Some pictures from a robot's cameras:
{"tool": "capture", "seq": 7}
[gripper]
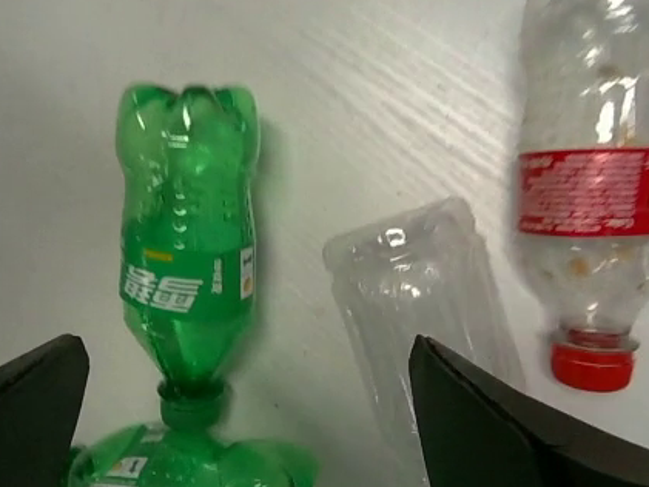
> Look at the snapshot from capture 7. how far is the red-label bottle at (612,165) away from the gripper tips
14.6cm
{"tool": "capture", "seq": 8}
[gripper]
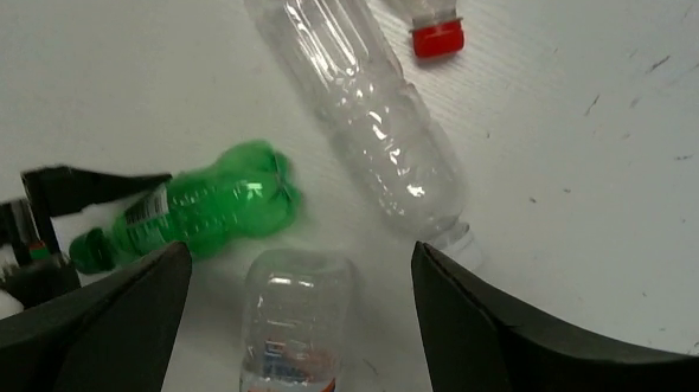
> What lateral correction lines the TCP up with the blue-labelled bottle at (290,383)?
left by 1.1cm
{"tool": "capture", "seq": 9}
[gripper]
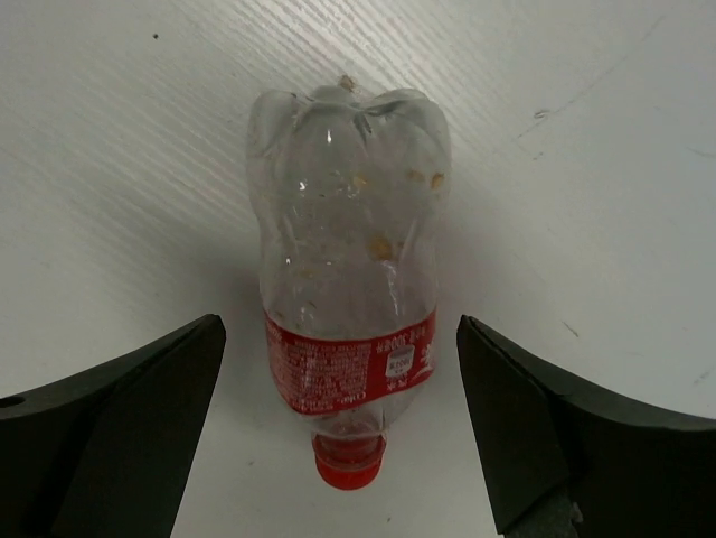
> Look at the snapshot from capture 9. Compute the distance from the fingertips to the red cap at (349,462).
7.0cm
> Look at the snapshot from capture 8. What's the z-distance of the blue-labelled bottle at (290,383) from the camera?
27.6cm
